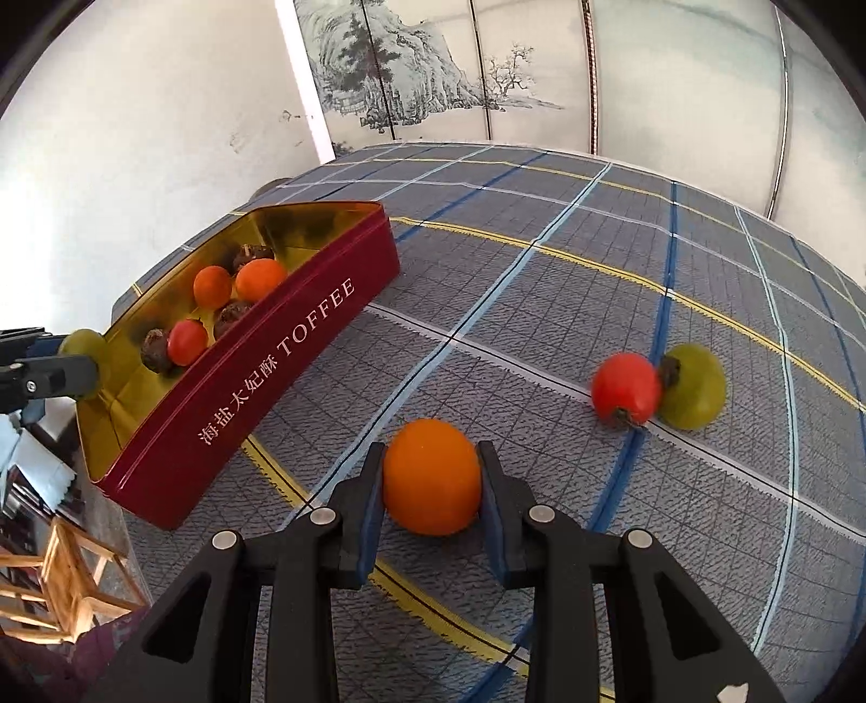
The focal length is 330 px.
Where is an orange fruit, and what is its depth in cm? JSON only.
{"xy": [432, 476], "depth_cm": 9.4}
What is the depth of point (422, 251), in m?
0.239
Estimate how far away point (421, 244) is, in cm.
24.8
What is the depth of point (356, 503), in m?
0.083
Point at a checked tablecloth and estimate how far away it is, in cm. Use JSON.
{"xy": [542, 303], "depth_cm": 18.2}
